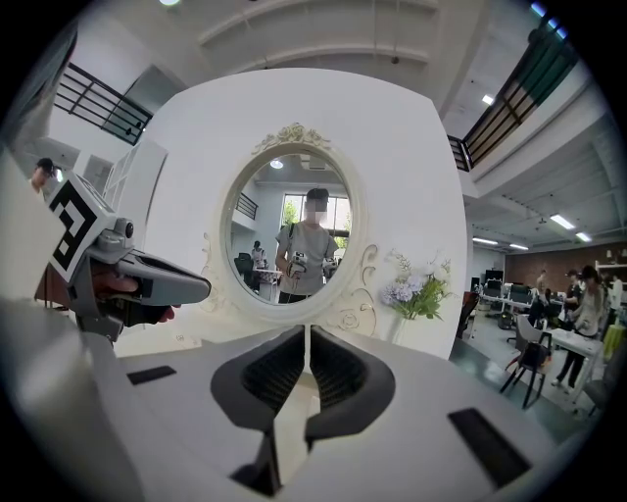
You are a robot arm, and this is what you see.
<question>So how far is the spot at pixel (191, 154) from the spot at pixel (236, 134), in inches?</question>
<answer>roughly 13.0 in</answer>
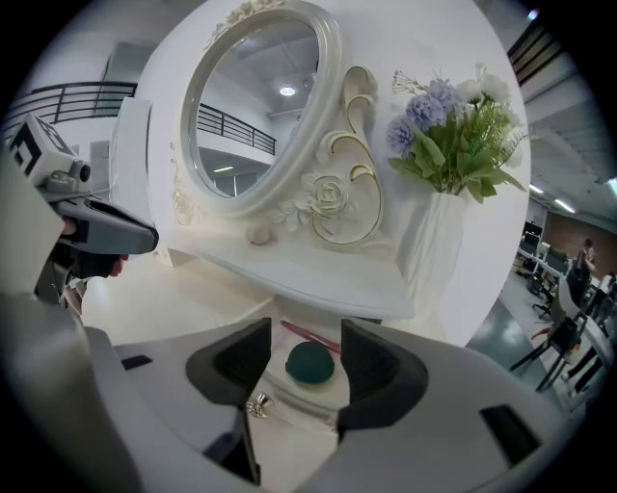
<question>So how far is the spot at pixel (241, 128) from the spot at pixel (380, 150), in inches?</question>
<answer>roughly 217.0 in</answer>
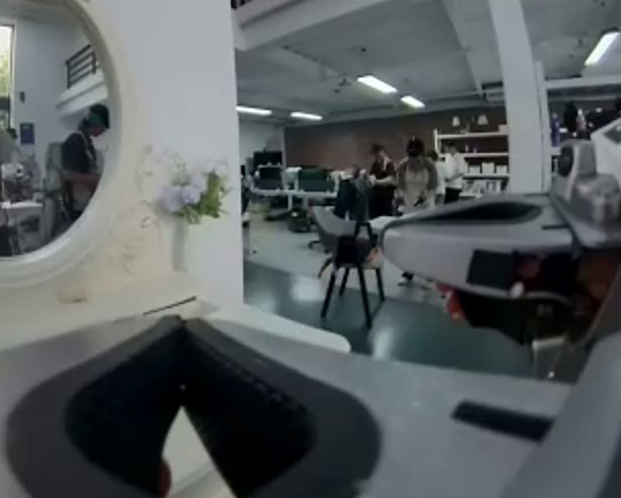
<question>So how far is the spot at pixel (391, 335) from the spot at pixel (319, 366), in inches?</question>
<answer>roughly 92.5 in</answer>
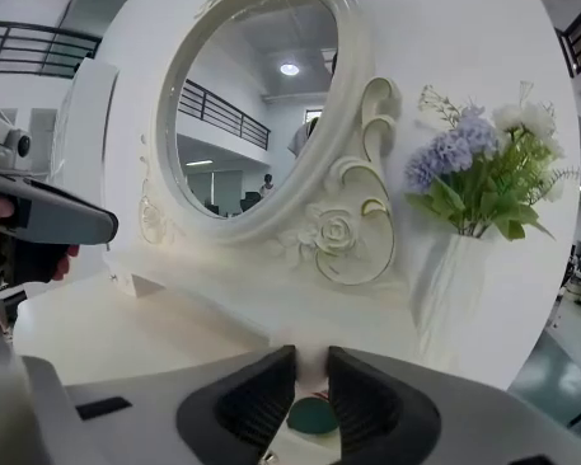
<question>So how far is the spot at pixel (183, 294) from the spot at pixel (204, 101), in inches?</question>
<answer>roughly 198.2 in</answer>
